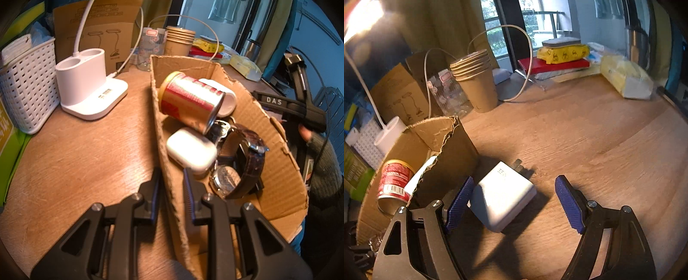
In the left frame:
In this picture, how far from the camera is the cardboard box seen at (x=277, y=172) in centimetres? Leave out the unit.
10.6
Which is closer: the surface at (x=70, y=128), the surface at (x=234, y=132)?
surface at (x=234, y=132)
Give me the range from the camera to the surface at (x=204, y=64). Answer in centimetres. Leave out the unit.
20.6
what depth is the surface at (x=245, y=116) at
Answer in centimetres. Leave out the unit.
15.7
Tell me the distance between the camera and the surface at (x=87, y=76). Answer in centimetres. Leave out the unit.
14.9
